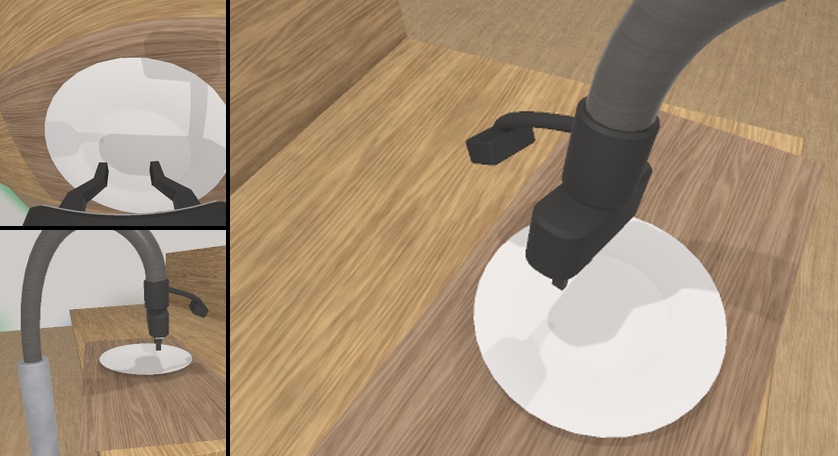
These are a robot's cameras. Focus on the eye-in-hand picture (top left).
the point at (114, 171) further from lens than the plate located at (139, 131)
Yes.
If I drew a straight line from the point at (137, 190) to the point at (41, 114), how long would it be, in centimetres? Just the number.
19.7
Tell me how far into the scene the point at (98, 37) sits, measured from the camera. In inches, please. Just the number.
5.3
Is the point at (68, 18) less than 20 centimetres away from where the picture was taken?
Yes.
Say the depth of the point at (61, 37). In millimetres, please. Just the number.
144
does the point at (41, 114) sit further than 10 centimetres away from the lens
Yes.
